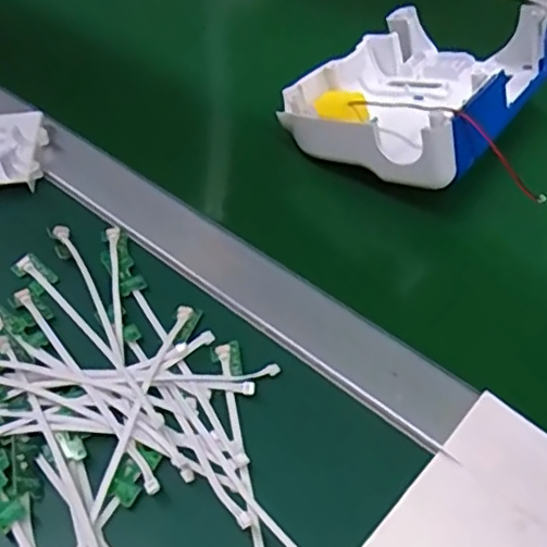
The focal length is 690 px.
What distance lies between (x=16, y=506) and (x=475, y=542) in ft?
0.721

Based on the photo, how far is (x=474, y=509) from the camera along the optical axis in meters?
0.336

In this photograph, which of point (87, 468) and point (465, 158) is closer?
point (87, 468)

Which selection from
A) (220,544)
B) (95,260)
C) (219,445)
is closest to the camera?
(220,544)

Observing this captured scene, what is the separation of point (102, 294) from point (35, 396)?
0.076 m

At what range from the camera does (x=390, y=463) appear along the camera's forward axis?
0.349m

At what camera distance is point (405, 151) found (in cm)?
48.3

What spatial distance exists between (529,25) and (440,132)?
153 millimetres

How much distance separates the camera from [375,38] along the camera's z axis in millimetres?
537

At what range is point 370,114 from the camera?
0.513 meters

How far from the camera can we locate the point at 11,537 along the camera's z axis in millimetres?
323

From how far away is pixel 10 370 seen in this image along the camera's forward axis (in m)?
0.372

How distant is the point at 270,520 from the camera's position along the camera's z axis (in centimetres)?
33.2

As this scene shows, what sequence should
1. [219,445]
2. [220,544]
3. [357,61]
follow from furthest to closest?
[357,61]
[219,445]
[220,544]

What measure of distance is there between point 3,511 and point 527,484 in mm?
254

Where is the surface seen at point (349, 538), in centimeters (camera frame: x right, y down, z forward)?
(3.6, 12.6, 32.7)

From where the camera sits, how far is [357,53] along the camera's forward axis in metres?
0.538

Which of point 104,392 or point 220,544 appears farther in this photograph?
point 104,392

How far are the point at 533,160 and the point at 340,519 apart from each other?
306mm

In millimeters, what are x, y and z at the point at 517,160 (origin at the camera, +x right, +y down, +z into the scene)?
(175, -81, 502)

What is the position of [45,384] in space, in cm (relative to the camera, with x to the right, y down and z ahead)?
(-12.4, 6.0, 37.1)

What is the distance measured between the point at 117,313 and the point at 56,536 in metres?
0.129
